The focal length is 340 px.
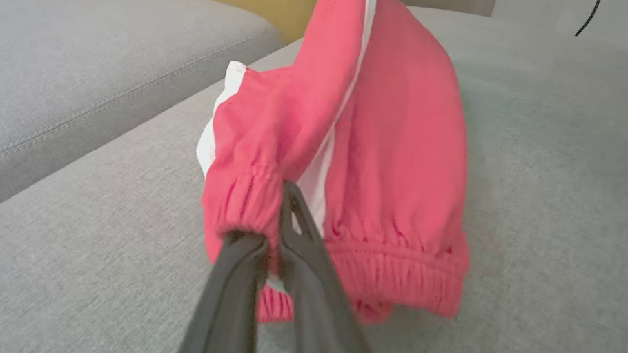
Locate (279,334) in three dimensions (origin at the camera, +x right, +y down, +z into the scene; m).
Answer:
(-0.015, 0.068, 0.147)

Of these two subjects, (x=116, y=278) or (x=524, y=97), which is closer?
(x=116, y=278)

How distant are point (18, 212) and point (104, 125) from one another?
0.654 ft

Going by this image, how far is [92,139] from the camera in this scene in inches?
14.68

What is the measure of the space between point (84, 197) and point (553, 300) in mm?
279

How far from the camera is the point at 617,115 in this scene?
305 millimetres

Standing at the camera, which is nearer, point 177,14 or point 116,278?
point 116,278

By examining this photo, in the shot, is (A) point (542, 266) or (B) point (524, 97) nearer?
(A) point (542, 266)

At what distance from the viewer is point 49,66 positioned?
1.296 feet

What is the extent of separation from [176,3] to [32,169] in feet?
1.36

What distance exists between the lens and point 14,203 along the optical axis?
0.22m

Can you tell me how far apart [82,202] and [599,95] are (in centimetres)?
44.5

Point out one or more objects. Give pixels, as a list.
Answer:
- red shorts [395,163]

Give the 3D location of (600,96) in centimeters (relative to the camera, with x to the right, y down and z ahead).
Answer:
(26.0, -7.3, 32.9)

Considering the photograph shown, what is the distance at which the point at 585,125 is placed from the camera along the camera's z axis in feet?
0.94

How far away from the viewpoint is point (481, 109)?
0.29 m

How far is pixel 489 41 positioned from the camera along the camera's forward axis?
1.367 ft

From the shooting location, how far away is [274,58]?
16.60 inches
